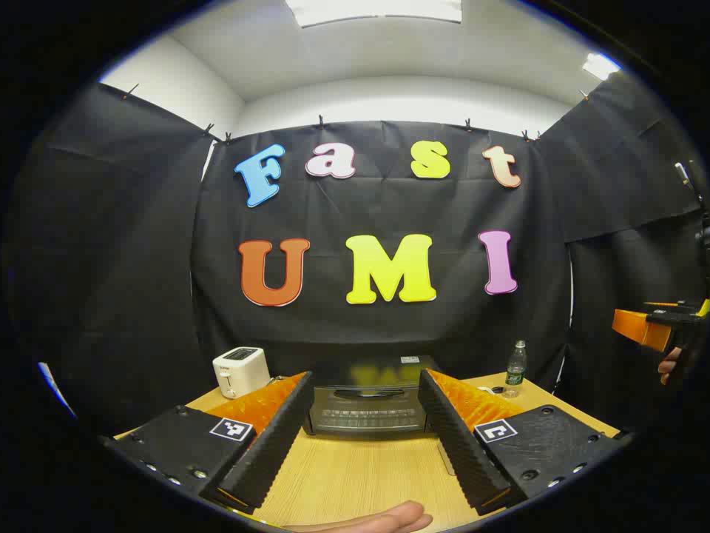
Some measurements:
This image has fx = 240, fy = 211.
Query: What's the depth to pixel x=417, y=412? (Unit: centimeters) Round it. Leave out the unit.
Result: 42
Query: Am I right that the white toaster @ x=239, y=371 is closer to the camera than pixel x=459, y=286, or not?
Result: yes
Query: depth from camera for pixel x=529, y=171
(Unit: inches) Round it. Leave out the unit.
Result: 35
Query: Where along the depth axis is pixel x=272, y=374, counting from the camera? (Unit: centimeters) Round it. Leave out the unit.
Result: 87
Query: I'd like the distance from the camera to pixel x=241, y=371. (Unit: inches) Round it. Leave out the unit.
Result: 24
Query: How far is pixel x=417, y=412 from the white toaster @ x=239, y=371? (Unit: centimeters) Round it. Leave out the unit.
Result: 53
